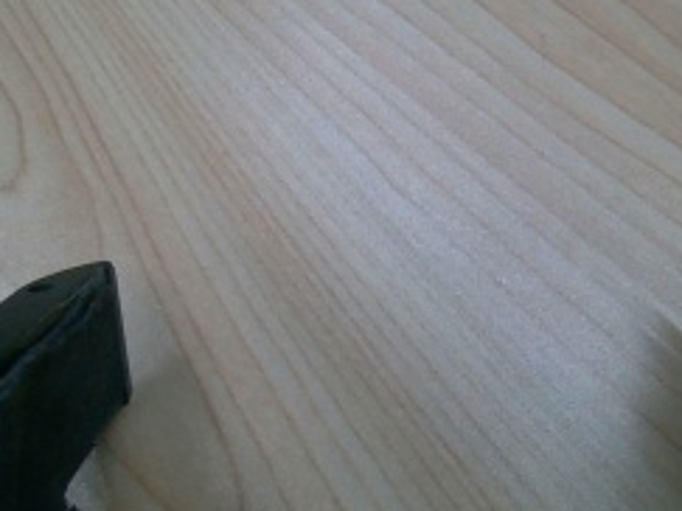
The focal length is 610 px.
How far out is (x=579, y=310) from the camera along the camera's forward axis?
0.100 m

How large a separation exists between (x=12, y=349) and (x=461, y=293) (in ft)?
0.219

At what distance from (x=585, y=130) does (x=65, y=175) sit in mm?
99

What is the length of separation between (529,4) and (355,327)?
8.3 cm

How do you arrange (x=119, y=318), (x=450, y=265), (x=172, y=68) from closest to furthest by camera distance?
(x=119, y=318), (x=450, y=265), (x=172, y=68)

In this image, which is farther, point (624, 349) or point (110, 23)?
point (110, 23)

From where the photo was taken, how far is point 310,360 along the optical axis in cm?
9.9

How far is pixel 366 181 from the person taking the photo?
113mm

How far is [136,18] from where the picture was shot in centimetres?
13.2

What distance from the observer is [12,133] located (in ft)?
0.394

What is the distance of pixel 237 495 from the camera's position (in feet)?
0.296

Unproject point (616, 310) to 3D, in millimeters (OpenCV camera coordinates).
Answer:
(46, 9, 100)

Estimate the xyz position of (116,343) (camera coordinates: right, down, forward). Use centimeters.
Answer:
(-3.0, 1.2, 8.2)

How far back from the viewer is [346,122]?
0.388ft

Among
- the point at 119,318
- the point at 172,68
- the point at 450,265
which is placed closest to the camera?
the point at 119,318

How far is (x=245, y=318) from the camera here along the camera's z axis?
102 millimetres

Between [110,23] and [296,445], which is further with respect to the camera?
[110,23]

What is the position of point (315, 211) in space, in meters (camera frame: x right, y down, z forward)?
(-0.004, -0.008, 0.110)

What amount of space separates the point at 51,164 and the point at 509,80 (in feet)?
0.298

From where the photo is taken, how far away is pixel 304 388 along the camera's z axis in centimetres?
9.7

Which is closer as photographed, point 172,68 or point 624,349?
point 624,349

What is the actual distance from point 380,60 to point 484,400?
7.1cm
